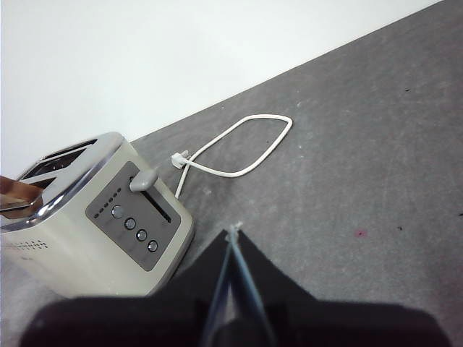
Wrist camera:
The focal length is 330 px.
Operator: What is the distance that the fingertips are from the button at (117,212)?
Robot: 0.257 meters
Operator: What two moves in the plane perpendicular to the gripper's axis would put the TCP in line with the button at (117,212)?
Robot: left by 0.130 meters, down by 0.096 meters
